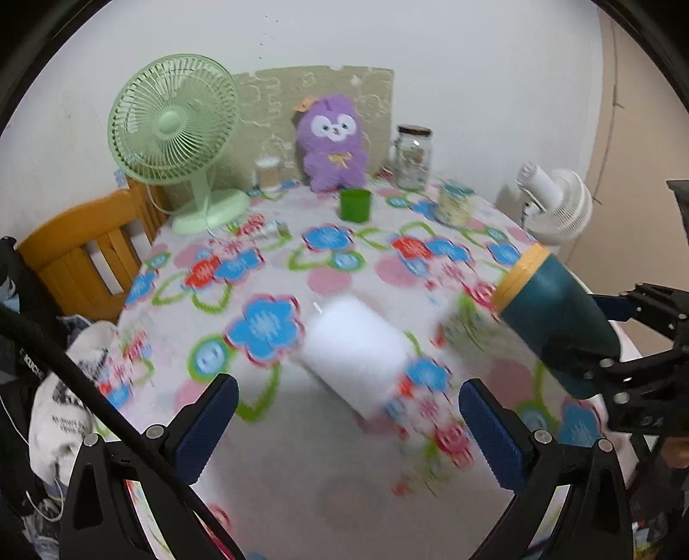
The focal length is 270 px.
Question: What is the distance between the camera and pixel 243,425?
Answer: approx. 18.7 centimetres

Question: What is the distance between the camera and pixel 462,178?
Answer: approx. 68.9 centimetres

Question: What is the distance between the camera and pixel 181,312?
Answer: approx. 27.6 centimetres

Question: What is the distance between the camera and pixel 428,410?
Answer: approx. 19.7 centimetres

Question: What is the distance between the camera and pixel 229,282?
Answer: approx. 31.3 centimetres

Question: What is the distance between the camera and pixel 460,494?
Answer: approx. 14.3 centimetres

